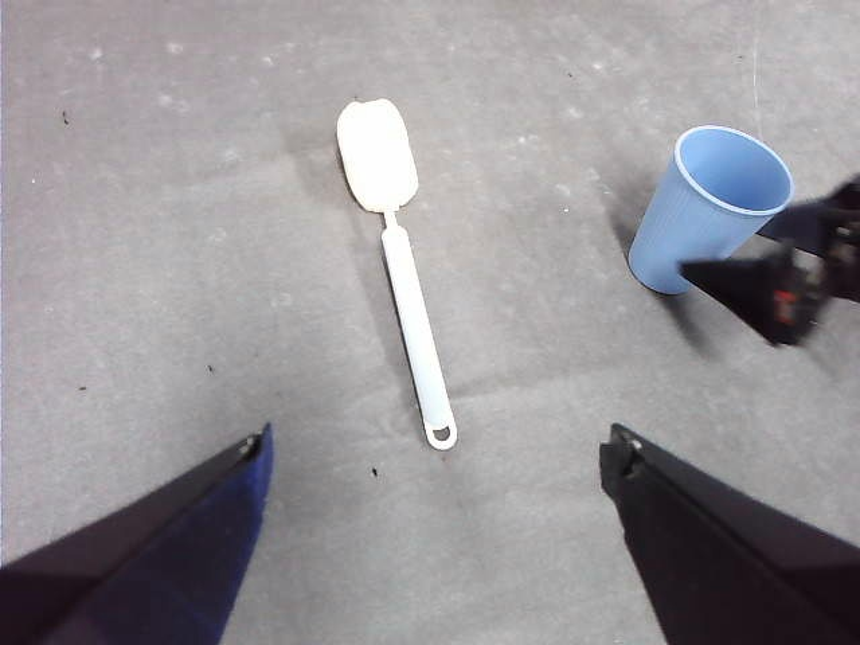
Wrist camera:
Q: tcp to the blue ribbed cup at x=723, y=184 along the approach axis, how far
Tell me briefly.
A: Looks like 33.4 cm.
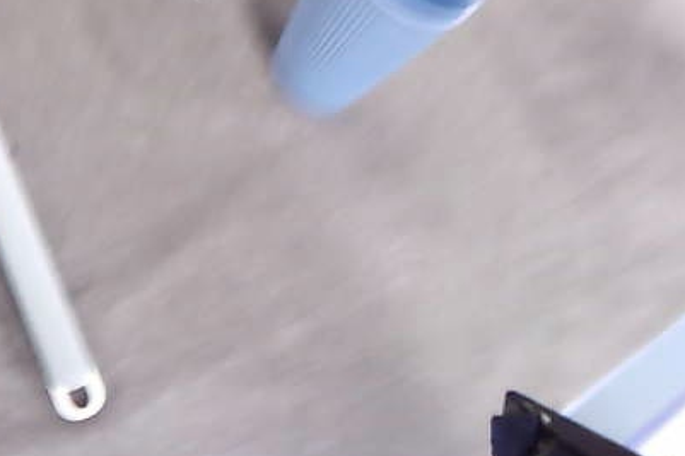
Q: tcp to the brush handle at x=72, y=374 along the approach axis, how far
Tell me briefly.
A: Looks like 18.0 cm.
